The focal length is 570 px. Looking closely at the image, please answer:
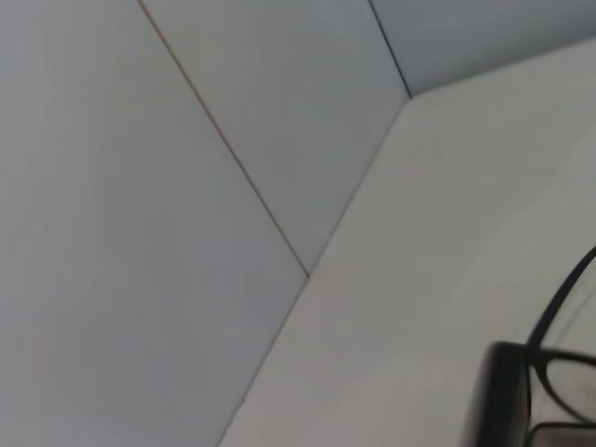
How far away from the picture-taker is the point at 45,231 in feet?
1.087

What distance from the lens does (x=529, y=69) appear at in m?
0.700

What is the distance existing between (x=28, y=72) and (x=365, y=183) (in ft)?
1.263

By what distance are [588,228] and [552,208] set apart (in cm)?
4.2

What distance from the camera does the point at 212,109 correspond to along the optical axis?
45.9cm

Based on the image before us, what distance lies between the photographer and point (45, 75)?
34.8cm

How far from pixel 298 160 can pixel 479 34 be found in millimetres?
338

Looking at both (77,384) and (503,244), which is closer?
(77,384)

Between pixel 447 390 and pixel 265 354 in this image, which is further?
pixel 265 354

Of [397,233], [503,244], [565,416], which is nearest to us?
[565,416]

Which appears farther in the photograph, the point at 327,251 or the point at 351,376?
the point at 327,251

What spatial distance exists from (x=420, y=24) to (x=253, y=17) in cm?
29.6

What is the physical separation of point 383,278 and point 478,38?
39.8cm

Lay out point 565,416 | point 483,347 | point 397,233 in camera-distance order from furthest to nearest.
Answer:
point 397,233 → point 483,347 → point 565,416

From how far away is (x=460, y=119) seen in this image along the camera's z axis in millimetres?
675

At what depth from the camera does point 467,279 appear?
1.425ft

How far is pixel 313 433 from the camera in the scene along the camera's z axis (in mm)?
381

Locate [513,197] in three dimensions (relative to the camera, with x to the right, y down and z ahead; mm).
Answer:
(183, -22, 494)

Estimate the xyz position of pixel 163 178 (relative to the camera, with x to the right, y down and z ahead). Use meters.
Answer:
(-0.095, -0.032, 0.406)

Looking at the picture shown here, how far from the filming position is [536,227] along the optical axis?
1.467 ft

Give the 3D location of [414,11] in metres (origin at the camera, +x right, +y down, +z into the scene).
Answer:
(0.145, -0.266, 0.729)

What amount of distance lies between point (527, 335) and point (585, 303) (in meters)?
0.041

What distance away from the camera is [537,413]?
1.044 feet
